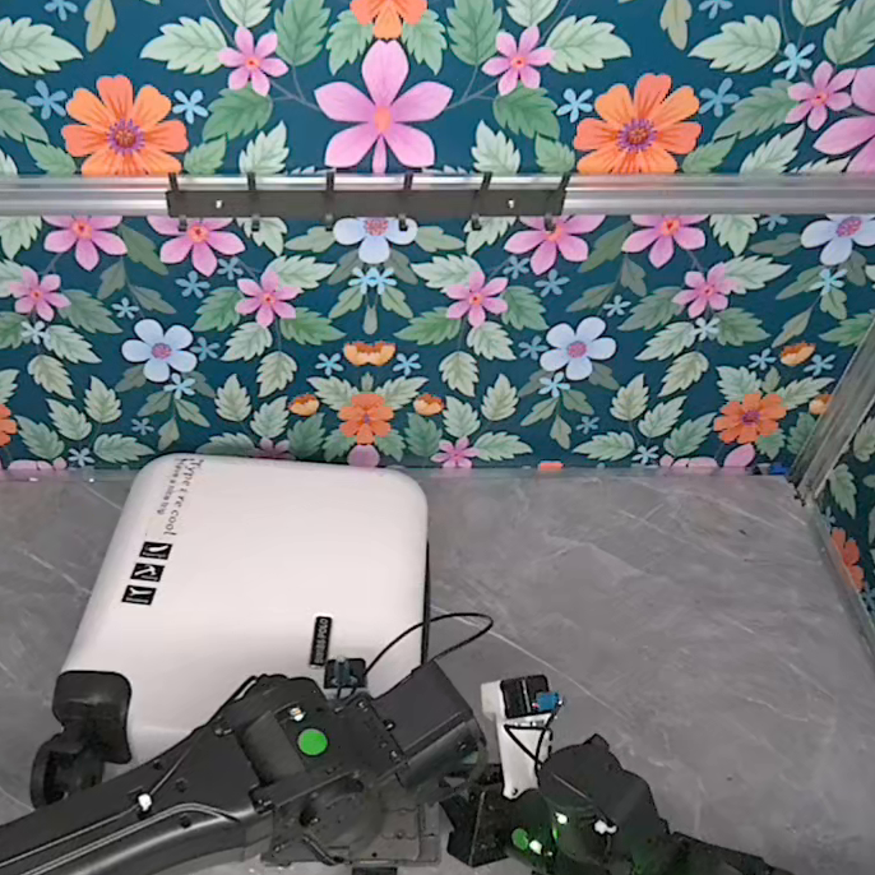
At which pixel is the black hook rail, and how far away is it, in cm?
(253, 205), 93.5 cm
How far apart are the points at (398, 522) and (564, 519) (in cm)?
36.1
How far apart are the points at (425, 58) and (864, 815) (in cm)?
85.1
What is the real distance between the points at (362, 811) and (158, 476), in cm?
51.1
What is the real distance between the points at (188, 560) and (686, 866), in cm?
51.6
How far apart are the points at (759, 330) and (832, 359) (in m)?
0.106
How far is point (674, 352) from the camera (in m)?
1.119
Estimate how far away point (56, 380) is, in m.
1.141
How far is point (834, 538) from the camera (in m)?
1.213
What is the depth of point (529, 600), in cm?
110.0
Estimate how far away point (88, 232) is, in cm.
99.2
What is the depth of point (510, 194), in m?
0.926
